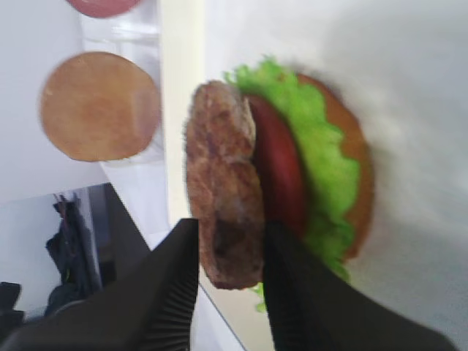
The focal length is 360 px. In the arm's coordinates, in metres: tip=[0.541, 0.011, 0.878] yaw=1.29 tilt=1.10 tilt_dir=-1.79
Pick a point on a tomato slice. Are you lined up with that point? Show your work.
Tomato slice: at (281, 175)
Spot straight below the gripper: (234, 237)
Offset right in the image ≈ -0.005 m (measured in the arm's xy plane; from this camera angle, the point appears right of the landing spot)
Offset up in the image ≈ 0.017 m
Image right, in the arm's axes = (cos(yaw), sin(yaw)) = (cos(1.29), sin(1.29)) = (0.277, 0.961)
Image up, in the arm's axes = (-sin(yaw), cos(yaw)) = (-0.961, 0.277)
Move = offset right × image right + offset up × image up = -0.005 × (0.277, 0.961) + 0.017 × (-0.961, 0.277) = (-0.018, 0.000) m
New position = tip + move = (0.541, 0.011) + (-0.018, 0.000) = (0.523, 0.011) m
Length of the move = √((-0.018)² + 0.000²) = 0.018 m
Lined up (within 0.02 m)? 0.018 < 0.02, so yes
